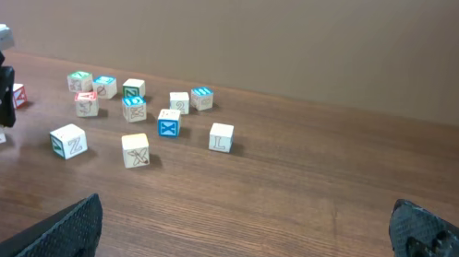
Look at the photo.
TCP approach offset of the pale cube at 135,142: 25.0 cm
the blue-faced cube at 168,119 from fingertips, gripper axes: left: 11.7 cm; down: 13.3 cm; forward: 31.9 cm
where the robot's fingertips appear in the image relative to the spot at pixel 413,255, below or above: above
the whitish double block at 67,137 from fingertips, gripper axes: left: 22.4 cm; down: 12.1 cm; forward: 24.6 cm
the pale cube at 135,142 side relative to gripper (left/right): left
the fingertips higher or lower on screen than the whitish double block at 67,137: lower
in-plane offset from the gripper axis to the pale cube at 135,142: left: 14.2 cm; down: 12.9 cm
